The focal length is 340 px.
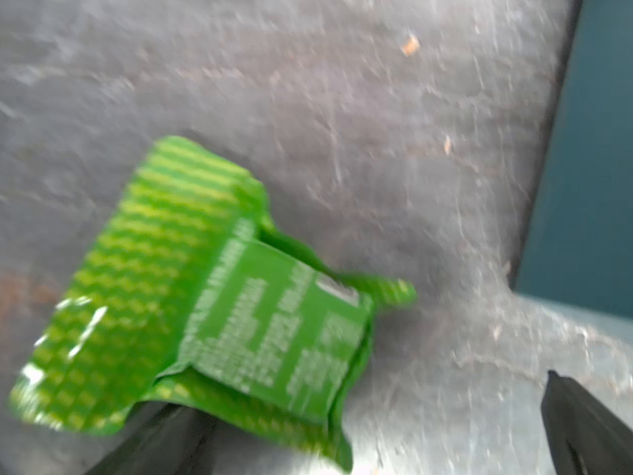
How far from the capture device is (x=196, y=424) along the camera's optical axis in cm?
9.6

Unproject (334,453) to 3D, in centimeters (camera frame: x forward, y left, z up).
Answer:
(9.8, -0.6, -5.6)

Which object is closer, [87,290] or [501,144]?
[87,290]

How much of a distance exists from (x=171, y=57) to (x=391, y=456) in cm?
14.0

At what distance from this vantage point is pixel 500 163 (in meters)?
0.131

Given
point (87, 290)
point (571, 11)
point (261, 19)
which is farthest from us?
point (571, 11)

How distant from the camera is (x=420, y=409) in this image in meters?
0.121

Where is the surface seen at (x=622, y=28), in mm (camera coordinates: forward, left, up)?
(109, -121, 78)

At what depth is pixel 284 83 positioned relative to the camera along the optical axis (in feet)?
0.372

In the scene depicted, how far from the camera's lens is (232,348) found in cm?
9.2

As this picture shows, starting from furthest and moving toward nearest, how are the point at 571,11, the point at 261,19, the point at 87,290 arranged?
the point at 571,11
the point at 261,19
the point at 87,290

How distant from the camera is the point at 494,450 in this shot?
0.417 feet

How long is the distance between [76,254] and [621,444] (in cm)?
13.5

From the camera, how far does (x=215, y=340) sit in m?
0.091

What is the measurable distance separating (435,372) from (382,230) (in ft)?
0.175

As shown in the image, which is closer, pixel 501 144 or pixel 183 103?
pixel 183 103

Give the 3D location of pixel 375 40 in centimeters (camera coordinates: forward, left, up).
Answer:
(12.0, -2.3, 7.0)

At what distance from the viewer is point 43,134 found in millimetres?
100

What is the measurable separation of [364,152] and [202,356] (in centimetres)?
7.7

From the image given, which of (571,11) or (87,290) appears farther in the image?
(571,11)

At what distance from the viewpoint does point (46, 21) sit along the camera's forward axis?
0.330 ft

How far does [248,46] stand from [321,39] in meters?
0.025

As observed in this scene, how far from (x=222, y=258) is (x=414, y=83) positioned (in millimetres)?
92
